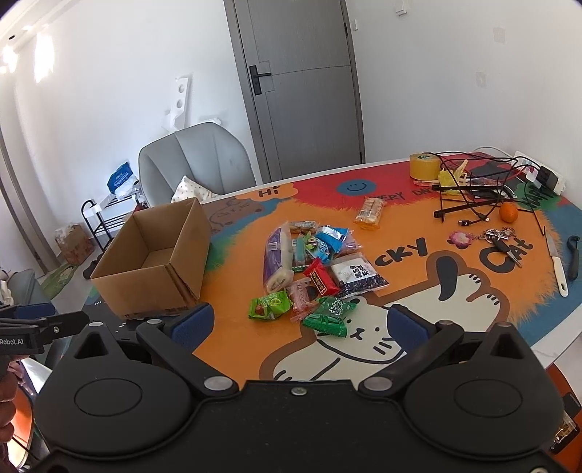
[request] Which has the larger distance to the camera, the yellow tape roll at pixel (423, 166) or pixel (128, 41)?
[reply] pixel (128, 41)
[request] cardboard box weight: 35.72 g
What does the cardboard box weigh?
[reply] 35.72 g
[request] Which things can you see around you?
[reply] A cardboard box, a pile of snack packets, a roll of tape, tangled cables, a chair and a door.
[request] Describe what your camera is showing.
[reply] Your dark gripper is over a colourfully painted table with packaged snacks in the middle, an open box on the left and cables and tools on the right.
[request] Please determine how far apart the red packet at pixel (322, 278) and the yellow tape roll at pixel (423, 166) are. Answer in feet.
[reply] 1.4 ft
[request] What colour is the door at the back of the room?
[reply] Grey.
